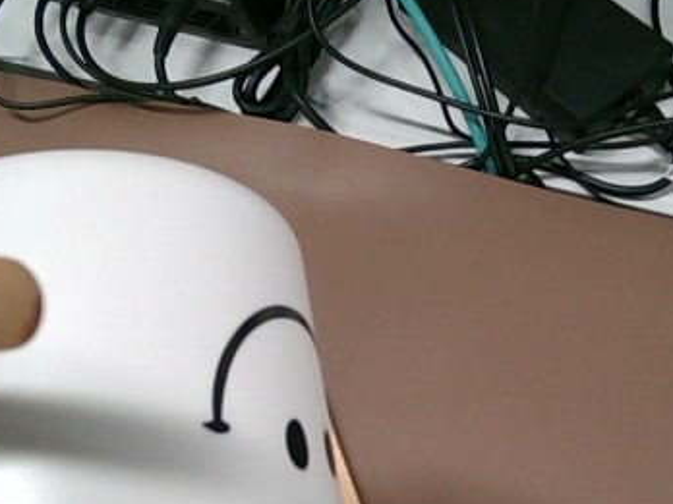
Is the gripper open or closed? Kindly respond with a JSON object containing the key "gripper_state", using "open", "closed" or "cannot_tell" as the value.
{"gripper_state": "cannot_tell"}
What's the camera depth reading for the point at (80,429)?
4.3 inches.
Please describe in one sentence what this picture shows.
A rounded white object bearing a black curved line and black oval marks is seen close up over a brown surface, with black cables, a teal cable and dark equipment on a white surface beyond it.
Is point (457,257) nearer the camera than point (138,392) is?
No.
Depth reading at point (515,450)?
14.9 inches.
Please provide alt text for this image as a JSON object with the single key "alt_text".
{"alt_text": "Close-up of a smooth white object with a simple black face-like drawing, above a brown surface with tangled cables at the top."}
